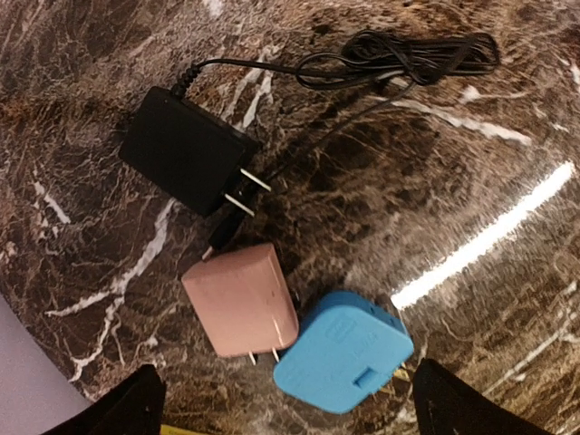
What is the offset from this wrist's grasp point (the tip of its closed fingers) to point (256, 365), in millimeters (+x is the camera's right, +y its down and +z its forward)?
(-18, 31, 74)

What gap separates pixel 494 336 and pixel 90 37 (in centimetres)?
28.9

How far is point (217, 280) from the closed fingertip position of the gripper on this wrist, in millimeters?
52

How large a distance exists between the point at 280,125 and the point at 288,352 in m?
0.106

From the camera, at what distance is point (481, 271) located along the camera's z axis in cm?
13.8

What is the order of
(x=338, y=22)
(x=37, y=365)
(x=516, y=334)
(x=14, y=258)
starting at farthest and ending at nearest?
(x=37, y=365)
(x=14, y=258)
(x=516, y=334)
(x=338, y=22)

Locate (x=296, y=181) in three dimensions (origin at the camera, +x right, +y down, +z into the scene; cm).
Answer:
(0.6, -1.6, 13.8)

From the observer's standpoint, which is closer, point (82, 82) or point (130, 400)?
point (130, 400)

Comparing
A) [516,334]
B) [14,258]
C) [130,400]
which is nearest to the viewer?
[130,400]

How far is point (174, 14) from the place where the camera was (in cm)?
12.3

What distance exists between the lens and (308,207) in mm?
140

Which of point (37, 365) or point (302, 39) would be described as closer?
point (302, 39)

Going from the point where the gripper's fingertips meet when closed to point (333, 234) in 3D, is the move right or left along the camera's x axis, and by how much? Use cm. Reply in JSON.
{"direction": "right", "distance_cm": 2.1}

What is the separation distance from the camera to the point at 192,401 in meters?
0.182

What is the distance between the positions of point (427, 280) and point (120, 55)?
7.67 inches

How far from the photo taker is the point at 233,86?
0.130 metres

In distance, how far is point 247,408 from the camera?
0.584ft

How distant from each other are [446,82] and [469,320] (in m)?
0.125

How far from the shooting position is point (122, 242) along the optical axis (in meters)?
0.156

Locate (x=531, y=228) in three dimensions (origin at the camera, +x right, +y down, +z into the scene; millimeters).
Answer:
(133, 5, 129)

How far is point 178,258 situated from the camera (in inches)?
6.08

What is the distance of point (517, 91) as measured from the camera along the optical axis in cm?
11.3

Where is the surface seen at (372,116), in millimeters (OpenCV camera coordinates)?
(39, -45, 127)

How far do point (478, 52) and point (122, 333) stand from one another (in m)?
0.252

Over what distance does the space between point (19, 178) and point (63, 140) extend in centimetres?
5.5

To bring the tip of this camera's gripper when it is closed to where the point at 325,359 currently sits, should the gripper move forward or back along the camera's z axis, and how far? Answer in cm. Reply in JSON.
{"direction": "forward", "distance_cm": 4.9}

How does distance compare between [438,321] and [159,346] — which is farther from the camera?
[159,346]
